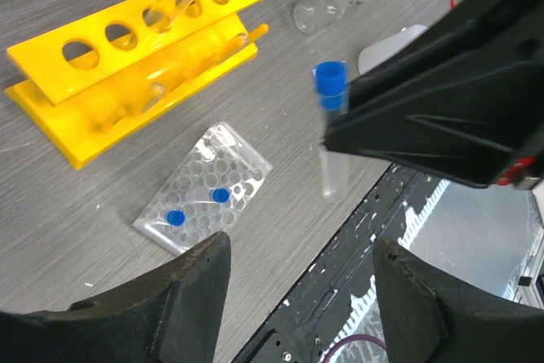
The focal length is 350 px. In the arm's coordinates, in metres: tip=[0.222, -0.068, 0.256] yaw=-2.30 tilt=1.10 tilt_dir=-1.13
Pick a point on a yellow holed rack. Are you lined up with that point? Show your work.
Yellow holed rack: at (167, 44)
Spot straight below the gripper: (154, 234)
Gap right in the picture ≈ -0.019 m (as if seen from straight overhead; perspective puts the point's pixel right of the landing spot)
Gap up in the picture ≈ 0.148 m
Picture right, in the arm's axes = (cos(yaw), sin(yaw)) = (cos(-2.30), sin(-2.30)) = (-0.666, -0.746)
Picture up, in the arm's axes = (-sin(yaw), cos(yaw)) = (0.746, -0.666)
Move = gap right · picture right + gap up · picture up = -0.019 · (-0.666, -0.746) + 0.148 · (0.746, -0.666) = (0.123, -0.084) m
Target = tip + move = (0.222, -0.068) + (0.123, -0.084) = (0.345, -0.152) m
Length of the move = √(0.123² + (-0.084)²) = 0.149 m
Lined up (within 0.02 m)? 0.149 ≥ 0.02, so no
